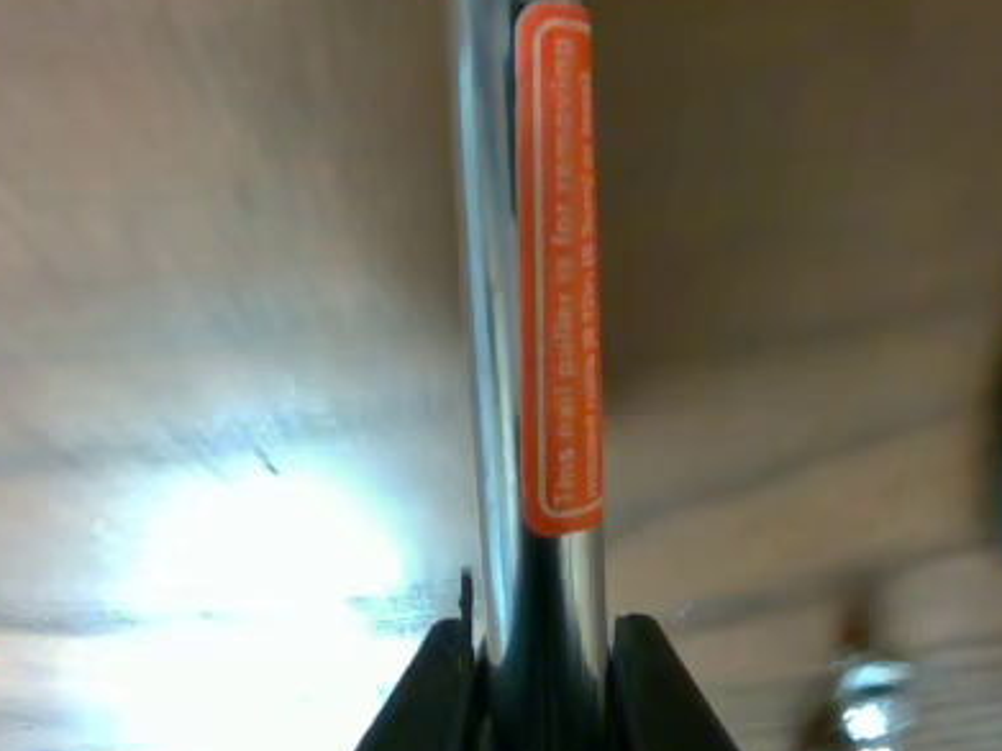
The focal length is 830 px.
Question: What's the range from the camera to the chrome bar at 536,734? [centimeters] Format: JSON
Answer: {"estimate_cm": 6.5}

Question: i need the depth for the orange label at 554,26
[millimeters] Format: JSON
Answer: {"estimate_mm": 64}

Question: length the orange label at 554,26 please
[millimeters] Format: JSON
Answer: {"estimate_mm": 41}

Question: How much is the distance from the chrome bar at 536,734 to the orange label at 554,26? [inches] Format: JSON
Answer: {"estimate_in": 2.2}

